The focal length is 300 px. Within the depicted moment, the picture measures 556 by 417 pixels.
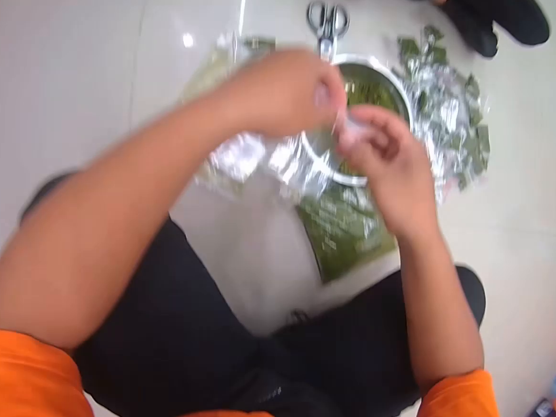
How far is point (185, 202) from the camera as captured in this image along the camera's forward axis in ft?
1.74

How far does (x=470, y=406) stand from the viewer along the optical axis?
207 mm

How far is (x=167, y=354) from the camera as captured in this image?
299 millimetres

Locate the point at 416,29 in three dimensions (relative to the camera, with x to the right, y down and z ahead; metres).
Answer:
(0.327, -0.427, 0.540)

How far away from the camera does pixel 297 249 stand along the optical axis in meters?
0.60

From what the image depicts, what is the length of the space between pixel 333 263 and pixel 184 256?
1.169 ft

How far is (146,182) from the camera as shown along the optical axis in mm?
164

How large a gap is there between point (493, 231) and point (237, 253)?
2.418ft

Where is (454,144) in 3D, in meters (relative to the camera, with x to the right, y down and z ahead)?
(0.409, -0.158, 0.585)

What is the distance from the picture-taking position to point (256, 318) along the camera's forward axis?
0.63 m

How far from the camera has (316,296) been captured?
638mm

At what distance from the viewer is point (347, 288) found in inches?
25.10

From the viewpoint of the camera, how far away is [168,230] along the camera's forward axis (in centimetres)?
31.0

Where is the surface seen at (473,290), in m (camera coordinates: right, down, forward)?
(0.333, 0.126, 0.400)
